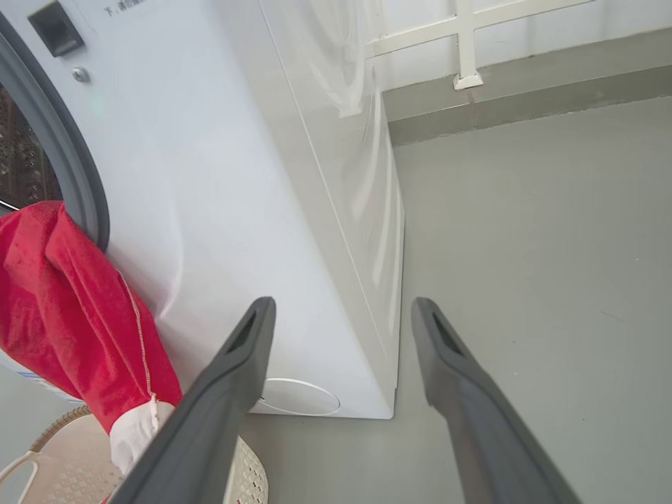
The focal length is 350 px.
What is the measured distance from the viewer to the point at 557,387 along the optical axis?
1.270 ft

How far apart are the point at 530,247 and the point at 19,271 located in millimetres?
645

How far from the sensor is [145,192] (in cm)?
23.2

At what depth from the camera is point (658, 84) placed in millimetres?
736

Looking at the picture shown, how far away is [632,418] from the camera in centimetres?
34.3

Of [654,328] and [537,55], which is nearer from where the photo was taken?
[654,328]

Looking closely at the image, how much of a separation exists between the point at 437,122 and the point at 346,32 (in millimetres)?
558

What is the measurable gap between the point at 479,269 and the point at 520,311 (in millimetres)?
95

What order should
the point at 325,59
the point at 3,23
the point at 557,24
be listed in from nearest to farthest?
1. the point at 3,23
2. the point at 325,59
3. the point at 557,24

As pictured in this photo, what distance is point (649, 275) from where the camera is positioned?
448 millimetres

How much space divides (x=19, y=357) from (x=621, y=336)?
0.658 meters

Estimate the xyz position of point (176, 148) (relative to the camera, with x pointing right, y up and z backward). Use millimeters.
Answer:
(-88, 57, -187)

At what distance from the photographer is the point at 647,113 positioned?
705 millimetres

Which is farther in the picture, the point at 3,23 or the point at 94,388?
the point at 94,388

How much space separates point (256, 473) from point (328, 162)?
1.137 ft

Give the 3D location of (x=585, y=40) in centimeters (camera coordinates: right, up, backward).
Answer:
(66.3, 56.3, -88.8)

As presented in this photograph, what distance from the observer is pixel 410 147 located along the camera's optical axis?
0.893 meters

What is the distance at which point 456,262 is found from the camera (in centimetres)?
57.2

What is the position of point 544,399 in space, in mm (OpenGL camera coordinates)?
(234, -165, -383)

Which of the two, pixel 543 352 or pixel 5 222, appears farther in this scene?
pixel 543 352

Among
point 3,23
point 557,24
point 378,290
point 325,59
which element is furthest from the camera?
point 557,24

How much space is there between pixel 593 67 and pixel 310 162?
3.034ft

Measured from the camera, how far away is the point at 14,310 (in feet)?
1.040
